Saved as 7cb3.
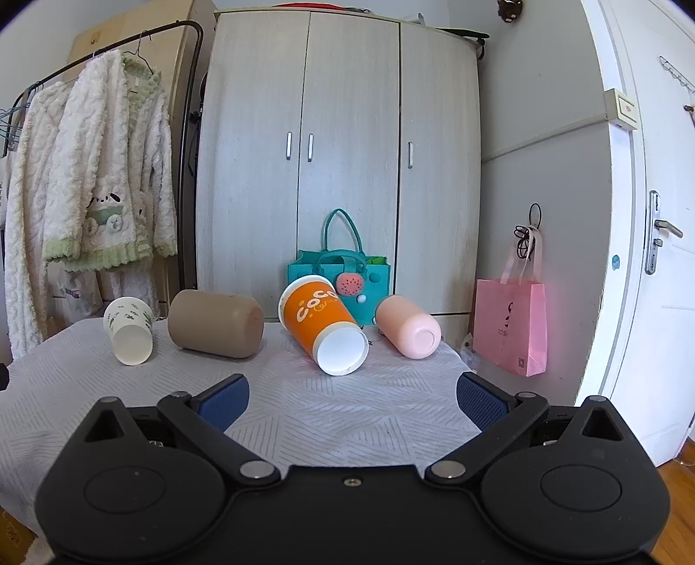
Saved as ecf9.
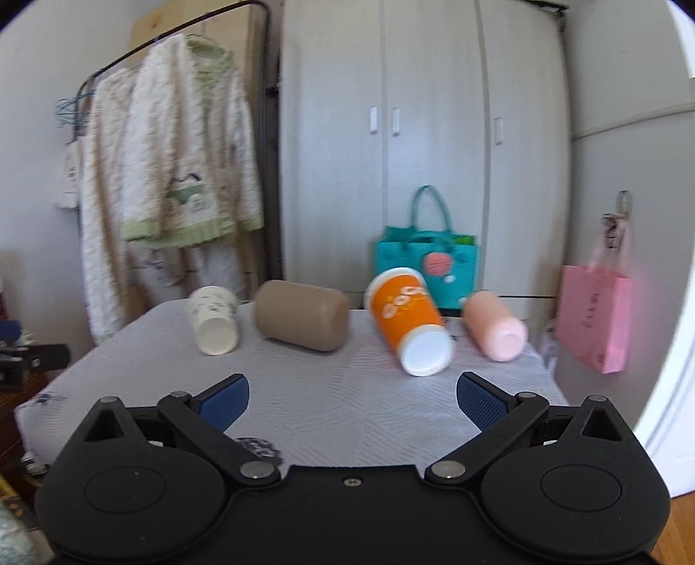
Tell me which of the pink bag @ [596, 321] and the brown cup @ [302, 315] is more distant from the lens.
pink bag

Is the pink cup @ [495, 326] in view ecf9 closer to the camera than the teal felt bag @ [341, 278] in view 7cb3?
Yep.

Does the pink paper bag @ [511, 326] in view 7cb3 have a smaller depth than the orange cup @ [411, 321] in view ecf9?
Nope.

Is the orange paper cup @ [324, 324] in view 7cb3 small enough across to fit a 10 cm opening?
Yep.

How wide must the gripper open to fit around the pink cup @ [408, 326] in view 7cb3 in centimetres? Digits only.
5.6

